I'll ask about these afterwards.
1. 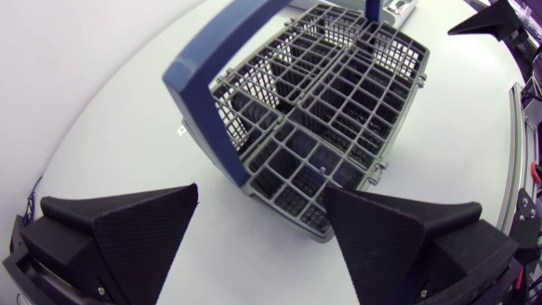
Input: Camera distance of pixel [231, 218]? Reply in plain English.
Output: I'd estimate 9.8 inches.
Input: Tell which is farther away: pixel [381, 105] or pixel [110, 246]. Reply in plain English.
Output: Pixel [381, 105] is the farther one.
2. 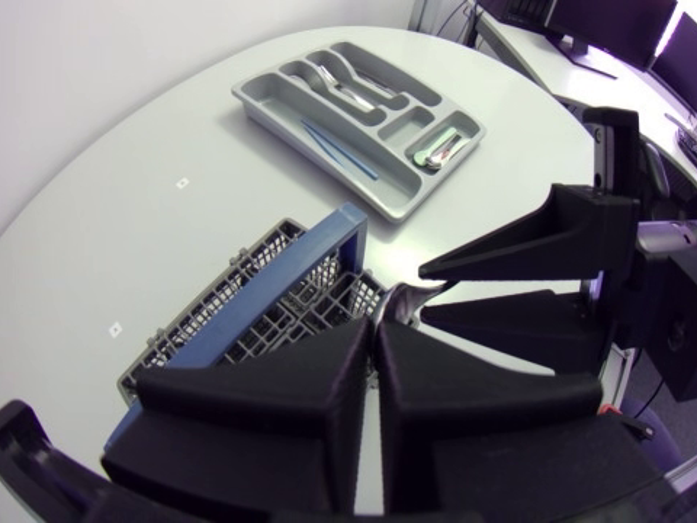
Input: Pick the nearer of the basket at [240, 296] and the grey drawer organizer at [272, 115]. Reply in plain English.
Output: Closer: the basket
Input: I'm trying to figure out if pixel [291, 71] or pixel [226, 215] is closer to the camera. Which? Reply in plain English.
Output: Pixel [226, 215] is nearer the lens.
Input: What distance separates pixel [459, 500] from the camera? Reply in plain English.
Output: Maybe 1.1 inches.
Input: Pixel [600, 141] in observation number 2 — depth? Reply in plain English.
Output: Somewhere near 4.1 inches.
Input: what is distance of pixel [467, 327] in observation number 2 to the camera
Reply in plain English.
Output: Pixel [467, 327] in observation number 2 sits about 5.3 inches away.
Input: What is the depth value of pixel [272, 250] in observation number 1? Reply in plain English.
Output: Roughly 8.9 inches from the viewpoint.
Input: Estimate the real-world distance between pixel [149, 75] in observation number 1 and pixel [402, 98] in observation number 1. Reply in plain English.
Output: Somewhere around 18.9 inches.
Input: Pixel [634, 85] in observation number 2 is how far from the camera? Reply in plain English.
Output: Around 37.0 inches.
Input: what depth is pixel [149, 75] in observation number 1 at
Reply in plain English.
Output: Depth: 15.7 inches.
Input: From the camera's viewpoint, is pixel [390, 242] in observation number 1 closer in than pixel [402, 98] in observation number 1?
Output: Yes.
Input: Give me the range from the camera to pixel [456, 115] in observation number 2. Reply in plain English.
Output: 20.6 inches.
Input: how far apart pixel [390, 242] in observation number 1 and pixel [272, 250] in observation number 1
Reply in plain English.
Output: Around 7.7 inches, point to point.
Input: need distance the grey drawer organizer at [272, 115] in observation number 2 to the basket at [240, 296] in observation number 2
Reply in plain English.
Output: roughly 14.8 inches
